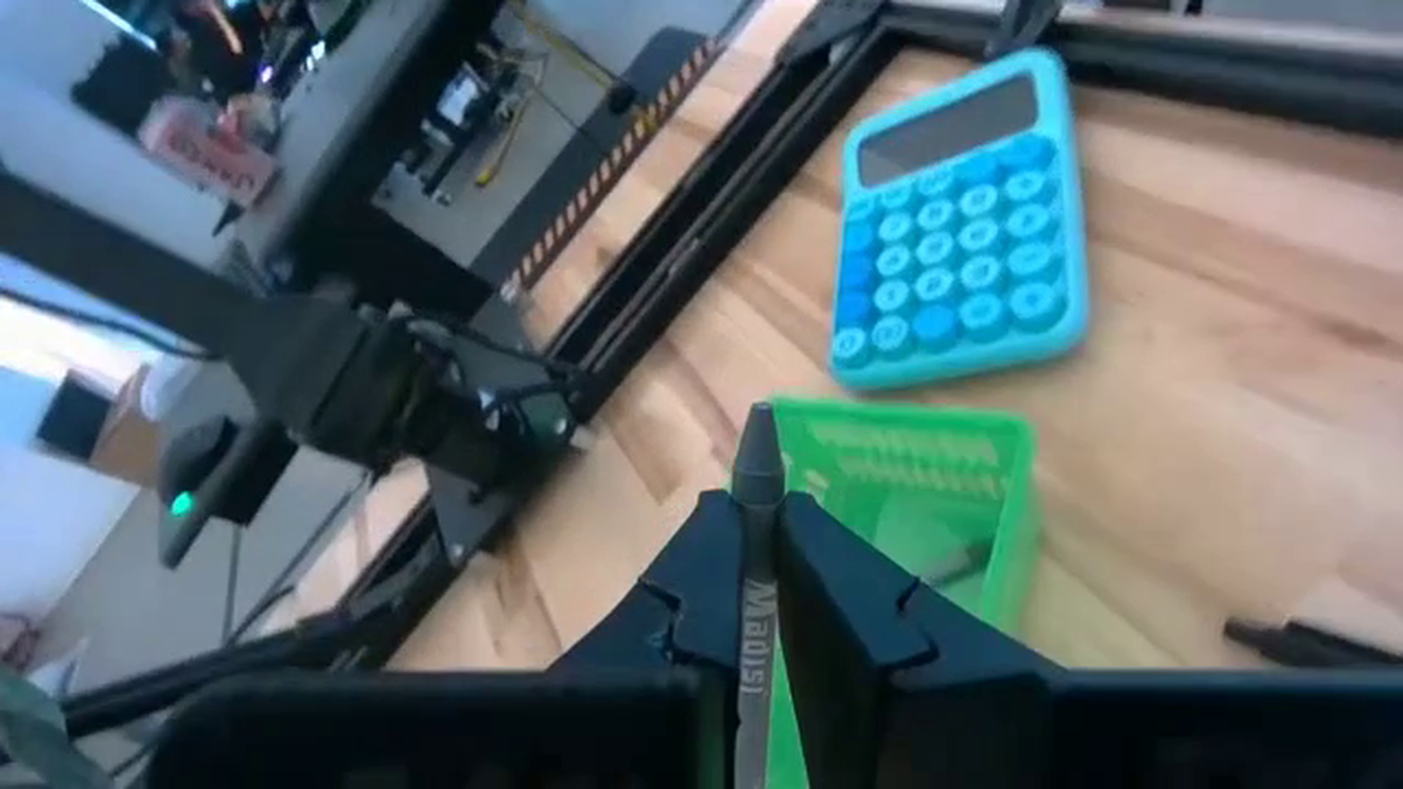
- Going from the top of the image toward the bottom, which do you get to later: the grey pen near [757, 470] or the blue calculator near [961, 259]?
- The grey pen.
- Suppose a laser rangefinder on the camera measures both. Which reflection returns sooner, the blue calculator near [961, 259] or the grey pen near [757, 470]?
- The grey pen.
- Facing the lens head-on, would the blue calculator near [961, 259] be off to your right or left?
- Left.
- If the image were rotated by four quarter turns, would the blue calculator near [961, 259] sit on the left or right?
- Right.
